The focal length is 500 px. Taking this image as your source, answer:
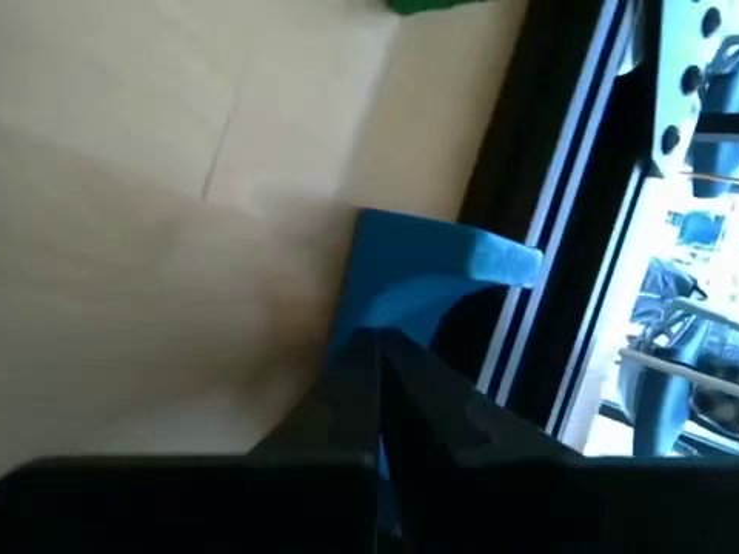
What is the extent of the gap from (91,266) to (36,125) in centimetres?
2.1

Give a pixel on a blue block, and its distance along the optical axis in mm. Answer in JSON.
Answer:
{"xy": [428, 277], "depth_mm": 102}

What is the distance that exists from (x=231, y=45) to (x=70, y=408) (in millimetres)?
64

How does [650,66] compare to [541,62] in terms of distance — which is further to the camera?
[650,66]

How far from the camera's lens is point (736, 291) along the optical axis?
236.4cm

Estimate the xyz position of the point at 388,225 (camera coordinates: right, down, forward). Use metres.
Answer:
(0.004, -0.011, 0.107)

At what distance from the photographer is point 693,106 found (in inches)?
7.11

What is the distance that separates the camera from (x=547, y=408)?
17.0 cm

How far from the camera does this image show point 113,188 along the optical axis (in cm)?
7.2

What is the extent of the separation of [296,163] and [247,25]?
0.99 inches

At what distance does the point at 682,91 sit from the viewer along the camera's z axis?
0.170 meters

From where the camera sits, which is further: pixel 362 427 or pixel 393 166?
pixel 393 166

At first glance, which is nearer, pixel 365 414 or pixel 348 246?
pixel 365 414

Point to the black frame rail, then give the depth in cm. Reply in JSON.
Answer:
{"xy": [551, 231], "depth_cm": 13.7}

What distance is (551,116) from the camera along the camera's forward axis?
12.8 centimetres

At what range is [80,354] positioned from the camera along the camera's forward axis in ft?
0.242

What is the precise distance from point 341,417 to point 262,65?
0.060 meters

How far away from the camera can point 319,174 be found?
100 mm

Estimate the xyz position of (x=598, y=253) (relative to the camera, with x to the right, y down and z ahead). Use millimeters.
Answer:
(74, -8, 169)
